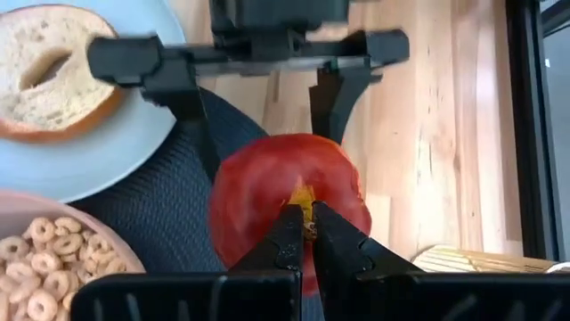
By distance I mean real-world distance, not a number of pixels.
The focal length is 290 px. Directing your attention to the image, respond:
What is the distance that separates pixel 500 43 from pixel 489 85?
0.054 metres

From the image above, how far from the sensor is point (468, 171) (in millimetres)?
272

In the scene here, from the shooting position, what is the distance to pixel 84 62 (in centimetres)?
20.3

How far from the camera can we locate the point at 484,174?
0.900 feet

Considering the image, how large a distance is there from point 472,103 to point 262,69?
227 mm

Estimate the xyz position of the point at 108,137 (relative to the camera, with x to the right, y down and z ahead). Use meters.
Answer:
(-0.129, -0.018, 0.211)

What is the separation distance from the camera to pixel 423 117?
274 millimetres

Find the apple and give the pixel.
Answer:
(286, 201)

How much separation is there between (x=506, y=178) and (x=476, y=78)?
0.346 ft

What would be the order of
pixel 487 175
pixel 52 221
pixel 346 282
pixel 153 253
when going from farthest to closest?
1. pixel 487 175
2. pixel 153 253
3. pixel 52 221
4. pixel 346 282

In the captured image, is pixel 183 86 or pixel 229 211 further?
pixel 183 86

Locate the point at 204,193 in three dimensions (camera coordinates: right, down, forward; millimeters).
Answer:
(-62, 24, 228)

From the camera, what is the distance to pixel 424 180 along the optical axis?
0.263 meters

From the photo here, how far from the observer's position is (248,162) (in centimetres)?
11.7

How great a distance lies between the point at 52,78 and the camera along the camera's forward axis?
0.198 m

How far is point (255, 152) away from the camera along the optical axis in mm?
119

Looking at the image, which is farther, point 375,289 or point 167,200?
point 167,200

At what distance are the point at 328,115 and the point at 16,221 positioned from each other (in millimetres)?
203
